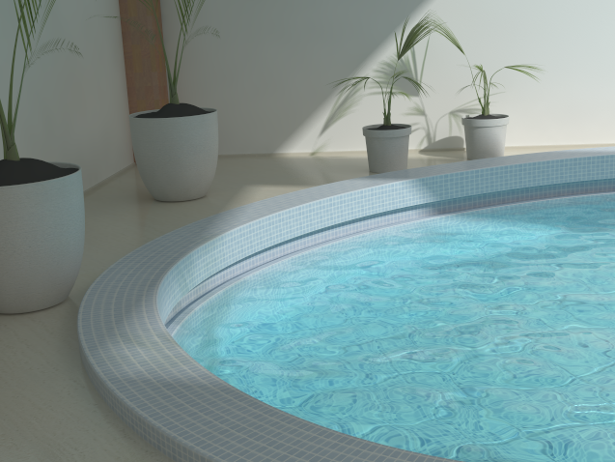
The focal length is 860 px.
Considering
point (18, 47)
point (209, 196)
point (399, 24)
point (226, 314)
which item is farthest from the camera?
point (399, 24)

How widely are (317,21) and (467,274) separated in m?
3.58

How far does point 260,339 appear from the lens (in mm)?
4326

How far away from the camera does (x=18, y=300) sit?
4025 mm

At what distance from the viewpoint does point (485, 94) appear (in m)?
7.42

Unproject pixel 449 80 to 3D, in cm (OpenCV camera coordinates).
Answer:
(131, -139, 790)

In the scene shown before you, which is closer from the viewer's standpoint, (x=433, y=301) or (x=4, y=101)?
(x=433, y=301)

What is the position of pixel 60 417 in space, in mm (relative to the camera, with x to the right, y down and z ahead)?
(-865, 650, 3015)

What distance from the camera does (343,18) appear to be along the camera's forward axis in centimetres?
786

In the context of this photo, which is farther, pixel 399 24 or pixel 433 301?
pixel 399 24

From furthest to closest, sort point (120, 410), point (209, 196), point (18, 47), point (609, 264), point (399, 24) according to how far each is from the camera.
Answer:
point (399, 24)
point (209, 196)
point (18, 47)
point (609, 264)
point (120, 410)

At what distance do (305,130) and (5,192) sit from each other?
4608 mm

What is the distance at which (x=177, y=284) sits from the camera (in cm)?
453

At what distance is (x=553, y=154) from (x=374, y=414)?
14.2ft

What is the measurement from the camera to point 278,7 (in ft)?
25.9

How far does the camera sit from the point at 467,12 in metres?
7.72

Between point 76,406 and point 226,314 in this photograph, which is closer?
point 76,406

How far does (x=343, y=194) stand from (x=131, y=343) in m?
2.85

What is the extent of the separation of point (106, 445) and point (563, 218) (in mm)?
4483

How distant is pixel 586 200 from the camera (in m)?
6.93

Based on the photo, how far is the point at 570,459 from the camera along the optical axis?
3065 millimetres

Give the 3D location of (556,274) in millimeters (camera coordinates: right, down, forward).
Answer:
(1487, 262, 5105)

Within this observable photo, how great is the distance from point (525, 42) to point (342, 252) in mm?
3204
